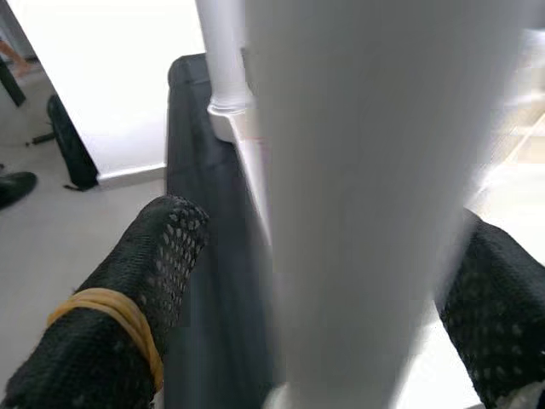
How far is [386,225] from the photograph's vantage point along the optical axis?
0.05 m

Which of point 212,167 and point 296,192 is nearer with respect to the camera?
point 296,192

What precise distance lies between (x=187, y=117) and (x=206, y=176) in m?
0.15

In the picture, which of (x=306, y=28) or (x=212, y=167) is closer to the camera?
(x=306, y=28)

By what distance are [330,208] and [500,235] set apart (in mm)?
36

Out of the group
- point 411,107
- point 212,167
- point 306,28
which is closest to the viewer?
point 411,107

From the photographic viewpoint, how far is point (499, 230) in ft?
0.21

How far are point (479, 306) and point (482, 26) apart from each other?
46 mm

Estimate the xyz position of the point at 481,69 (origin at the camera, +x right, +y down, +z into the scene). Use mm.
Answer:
(37, -23, 62)

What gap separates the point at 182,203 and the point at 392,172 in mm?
57

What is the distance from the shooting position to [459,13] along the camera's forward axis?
40mm

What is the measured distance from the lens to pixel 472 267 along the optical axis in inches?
2.46

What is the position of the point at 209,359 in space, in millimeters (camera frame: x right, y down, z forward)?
(-41, 106, 225)

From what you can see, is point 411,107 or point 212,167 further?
point 212,167

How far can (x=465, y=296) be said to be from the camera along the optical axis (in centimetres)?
6.5

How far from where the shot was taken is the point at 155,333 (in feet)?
0.20

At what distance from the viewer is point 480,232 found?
6.3cm

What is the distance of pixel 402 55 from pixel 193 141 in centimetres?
41.6

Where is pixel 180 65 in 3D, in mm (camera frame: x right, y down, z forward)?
(-172, -249, 658)

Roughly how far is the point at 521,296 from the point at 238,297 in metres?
0.22

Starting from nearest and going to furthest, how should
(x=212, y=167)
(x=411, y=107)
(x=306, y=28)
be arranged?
(x=411, y=107), (x=306, y=28), (x=212, y=167)

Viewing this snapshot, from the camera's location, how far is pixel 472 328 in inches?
2.54

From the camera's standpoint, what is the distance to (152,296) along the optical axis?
0.06 m
